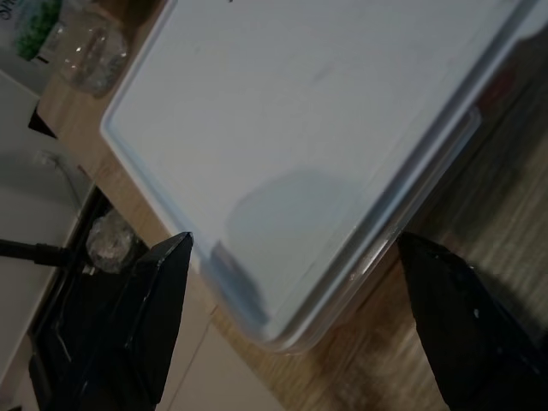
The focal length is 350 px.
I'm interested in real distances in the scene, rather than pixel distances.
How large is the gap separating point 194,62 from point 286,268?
0.12 meters

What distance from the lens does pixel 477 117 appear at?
9.7 cm

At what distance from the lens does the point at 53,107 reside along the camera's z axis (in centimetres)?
47.0

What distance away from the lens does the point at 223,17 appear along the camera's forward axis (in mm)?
163

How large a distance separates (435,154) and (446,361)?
5.1 centimetres

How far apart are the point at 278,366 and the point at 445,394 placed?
0.08 m

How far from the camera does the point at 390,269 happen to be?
123 mm

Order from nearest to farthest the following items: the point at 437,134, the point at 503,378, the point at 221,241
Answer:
the point at 503,378, the point at 437,134, the point at 221,241

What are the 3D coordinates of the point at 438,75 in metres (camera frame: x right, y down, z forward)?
(0.043, -0.034, 0.093)

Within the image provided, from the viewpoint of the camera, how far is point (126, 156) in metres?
0.19

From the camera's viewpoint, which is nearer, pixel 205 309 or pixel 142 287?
pixel 142 287

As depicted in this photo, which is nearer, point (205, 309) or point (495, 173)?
point (495, 173)

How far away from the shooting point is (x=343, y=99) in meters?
0.11

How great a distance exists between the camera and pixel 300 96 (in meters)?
0.12

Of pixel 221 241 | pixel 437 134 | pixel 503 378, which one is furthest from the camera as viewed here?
pixel 221 241

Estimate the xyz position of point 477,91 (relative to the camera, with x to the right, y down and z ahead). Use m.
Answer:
(0.051, -0.028, 0.088)

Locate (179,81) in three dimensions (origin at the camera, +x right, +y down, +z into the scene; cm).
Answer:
(-5.2, -6.2, 17.8)

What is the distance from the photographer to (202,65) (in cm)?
16.5

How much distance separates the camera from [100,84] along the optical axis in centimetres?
35.7

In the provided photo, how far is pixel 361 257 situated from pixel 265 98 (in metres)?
0.07

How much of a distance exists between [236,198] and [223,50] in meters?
0.07

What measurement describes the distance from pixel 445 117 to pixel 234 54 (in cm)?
9.6

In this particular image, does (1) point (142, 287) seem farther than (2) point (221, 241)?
No
